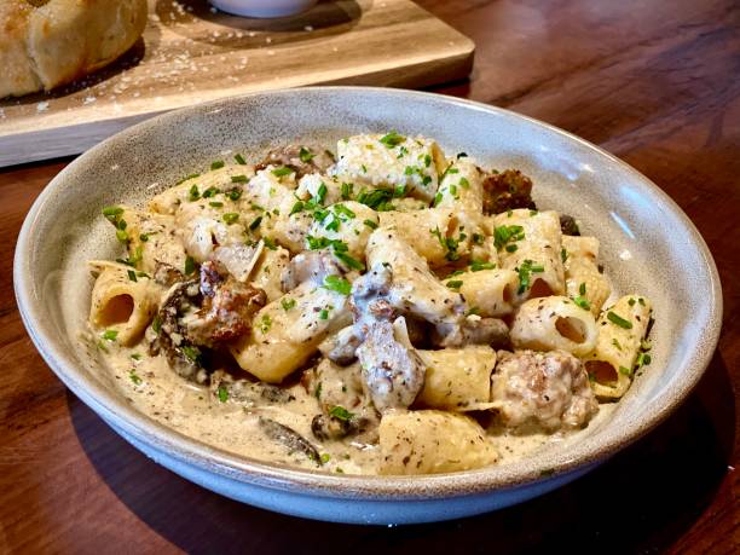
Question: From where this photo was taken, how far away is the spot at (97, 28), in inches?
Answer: 21.7

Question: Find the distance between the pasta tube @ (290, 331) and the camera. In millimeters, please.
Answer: 380

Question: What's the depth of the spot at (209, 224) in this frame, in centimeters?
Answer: 41.2

